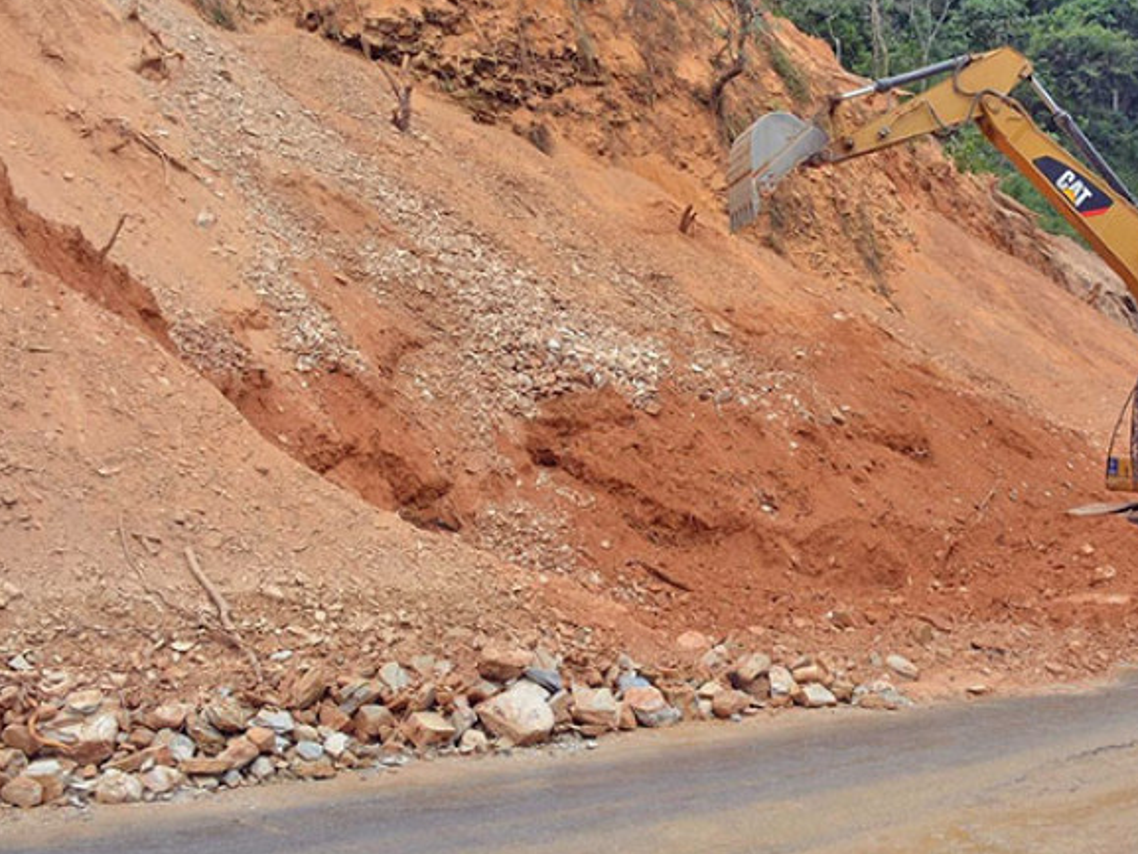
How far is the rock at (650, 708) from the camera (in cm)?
919.5
